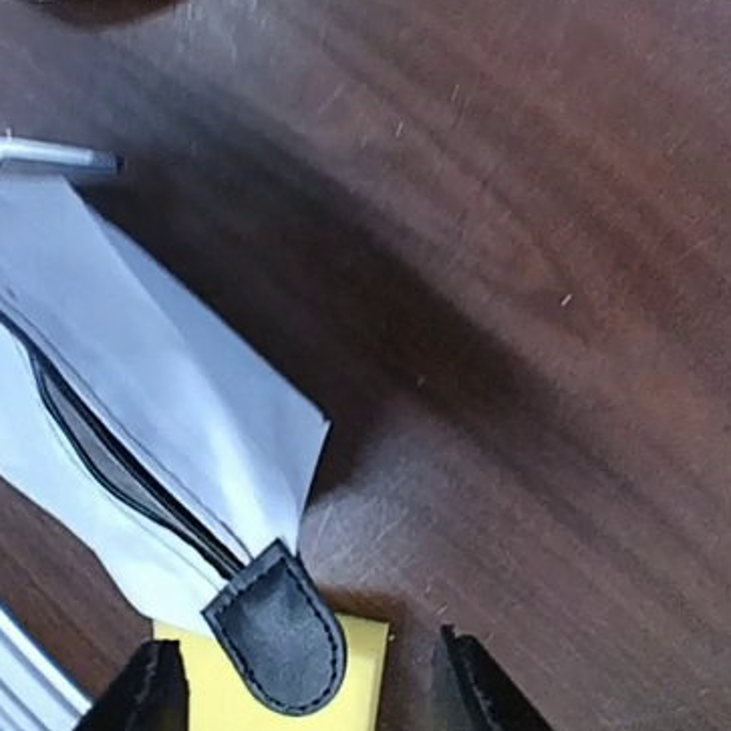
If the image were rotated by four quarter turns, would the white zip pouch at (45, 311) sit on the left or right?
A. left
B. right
A

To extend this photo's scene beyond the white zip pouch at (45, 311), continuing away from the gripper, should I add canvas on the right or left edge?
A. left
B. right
A

